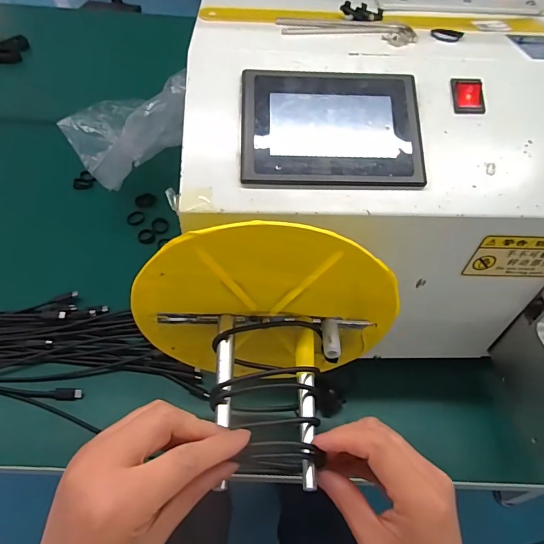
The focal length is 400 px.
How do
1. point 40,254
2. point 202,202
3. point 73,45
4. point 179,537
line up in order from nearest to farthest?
point 202,202 → point 179,537 → point 40,254 → point 73,45

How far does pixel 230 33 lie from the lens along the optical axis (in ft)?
1.144

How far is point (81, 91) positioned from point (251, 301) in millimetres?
1456

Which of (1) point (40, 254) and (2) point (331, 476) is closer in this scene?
(2) point (331, 476)

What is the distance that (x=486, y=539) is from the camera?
101.1 cm

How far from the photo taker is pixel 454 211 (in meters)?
0.298

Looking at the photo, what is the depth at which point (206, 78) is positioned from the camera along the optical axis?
31.6 centimetres

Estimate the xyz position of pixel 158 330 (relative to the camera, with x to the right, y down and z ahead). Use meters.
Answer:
(-0.091, 0.047, 0.317)

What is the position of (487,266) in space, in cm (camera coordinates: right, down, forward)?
(18.4, -0.5, 34.0)

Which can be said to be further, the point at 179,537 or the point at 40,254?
the point at 40,254

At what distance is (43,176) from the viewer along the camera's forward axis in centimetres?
108.8

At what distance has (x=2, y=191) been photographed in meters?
1.024

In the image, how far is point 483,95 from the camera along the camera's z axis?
1.059 ft

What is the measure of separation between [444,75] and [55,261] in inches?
45.99

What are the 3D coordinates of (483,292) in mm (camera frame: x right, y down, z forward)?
(234, 23, 440)

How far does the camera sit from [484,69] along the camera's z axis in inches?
13.00

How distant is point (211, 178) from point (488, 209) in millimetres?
209

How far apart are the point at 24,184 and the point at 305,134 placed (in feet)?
3.373

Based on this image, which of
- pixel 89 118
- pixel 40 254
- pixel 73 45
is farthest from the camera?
pixel 73 45

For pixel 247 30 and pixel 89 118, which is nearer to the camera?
pixel 247 30

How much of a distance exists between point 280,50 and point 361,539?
0.356 m

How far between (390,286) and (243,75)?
201mm

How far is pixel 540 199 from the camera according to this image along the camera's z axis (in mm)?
303
